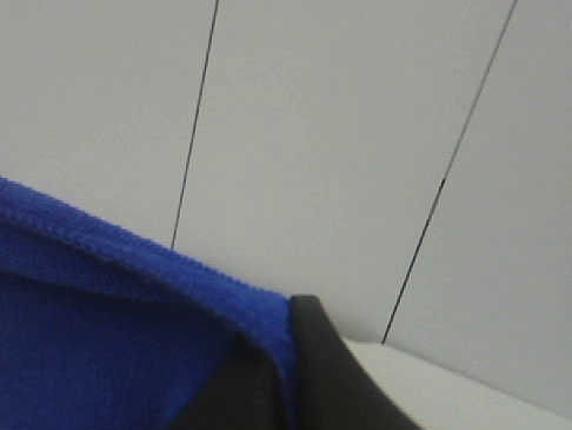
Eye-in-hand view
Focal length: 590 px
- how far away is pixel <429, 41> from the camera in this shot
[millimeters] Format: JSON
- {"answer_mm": 772}
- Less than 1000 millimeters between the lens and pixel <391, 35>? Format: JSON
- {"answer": true}
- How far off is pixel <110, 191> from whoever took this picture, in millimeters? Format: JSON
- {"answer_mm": 1053}
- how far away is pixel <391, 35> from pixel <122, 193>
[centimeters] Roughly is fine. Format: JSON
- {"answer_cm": 54}
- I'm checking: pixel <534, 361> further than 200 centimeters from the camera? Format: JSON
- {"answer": false}
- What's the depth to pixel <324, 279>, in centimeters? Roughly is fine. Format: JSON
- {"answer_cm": 98}
